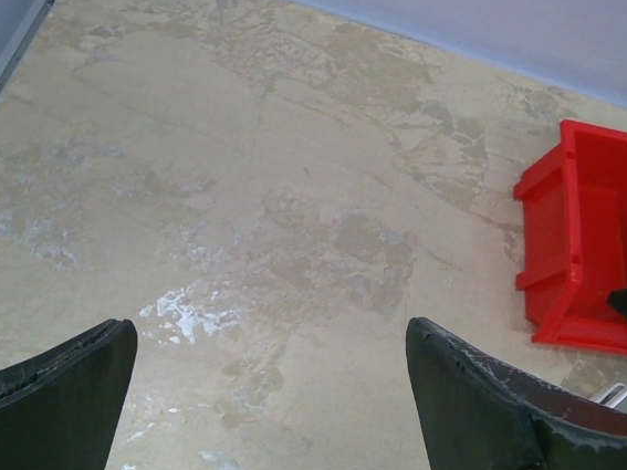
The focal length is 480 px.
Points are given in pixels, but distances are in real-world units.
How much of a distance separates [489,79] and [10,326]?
0.50 meters

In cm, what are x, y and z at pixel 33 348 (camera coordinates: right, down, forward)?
(-21.2, 8.6, 34.7)

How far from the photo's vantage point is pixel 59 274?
36.9 cm

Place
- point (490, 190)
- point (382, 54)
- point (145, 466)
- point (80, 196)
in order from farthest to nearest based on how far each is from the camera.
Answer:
1. point (382, 54)
2. point (490, 190)
3. point (80, 196)
4. point (145, 466)

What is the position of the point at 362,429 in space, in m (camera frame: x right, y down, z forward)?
(0.038, 0.152, 0.367)

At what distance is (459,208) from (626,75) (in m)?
0.24

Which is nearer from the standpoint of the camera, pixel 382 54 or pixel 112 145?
pixel 112 145

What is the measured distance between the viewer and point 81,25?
451 mm

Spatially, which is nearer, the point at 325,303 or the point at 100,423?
the point at 100,423

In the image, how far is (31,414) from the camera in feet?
0.28

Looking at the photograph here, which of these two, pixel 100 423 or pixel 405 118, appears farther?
pixel 405 118

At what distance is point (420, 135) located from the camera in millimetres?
471

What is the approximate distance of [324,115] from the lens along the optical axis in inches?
18.11

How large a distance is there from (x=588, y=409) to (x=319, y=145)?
0.39 metres

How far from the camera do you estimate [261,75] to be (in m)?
0.46

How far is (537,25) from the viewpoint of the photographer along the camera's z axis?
1.570ft

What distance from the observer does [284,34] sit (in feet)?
1.59

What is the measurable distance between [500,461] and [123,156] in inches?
15.74

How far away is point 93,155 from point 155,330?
0.539ft

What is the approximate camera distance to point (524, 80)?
0.52 metres

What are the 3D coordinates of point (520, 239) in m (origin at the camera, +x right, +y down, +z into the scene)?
(0.192, 0.004, 0.448)

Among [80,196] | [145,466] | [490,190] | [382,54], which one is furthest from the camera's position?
[382,54]

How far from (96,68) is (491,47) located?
39.9cm
